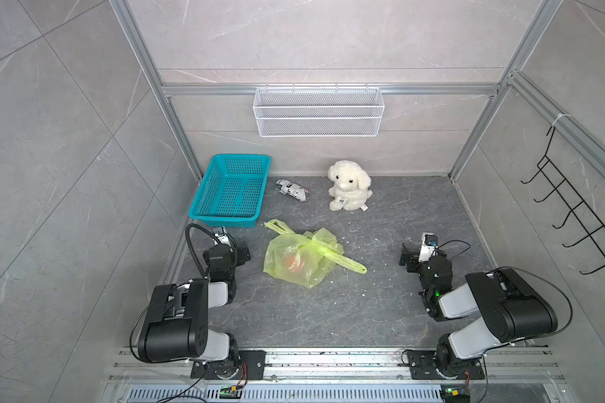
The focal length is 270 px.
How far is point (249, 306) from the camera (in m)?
0.863
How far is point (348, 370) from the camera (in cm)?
75.0
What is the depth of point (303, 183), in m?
1.199
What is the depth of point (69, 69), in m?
0.604
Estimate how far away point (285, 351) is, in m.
0.791
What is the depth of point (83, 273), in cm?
66.3
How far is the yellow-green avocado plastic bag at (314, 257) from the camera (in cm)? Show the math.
Opposite edges: (266, 248), (363, 266)
Actual size ~ 32.4 cm
Size in pixels = sqrt((363 - 266)**2 + (266 - 248)**2) = 99 px
Depth = focal length * actual size / size in pixels = 270 * 32.4 / 99 = 88.4 cm
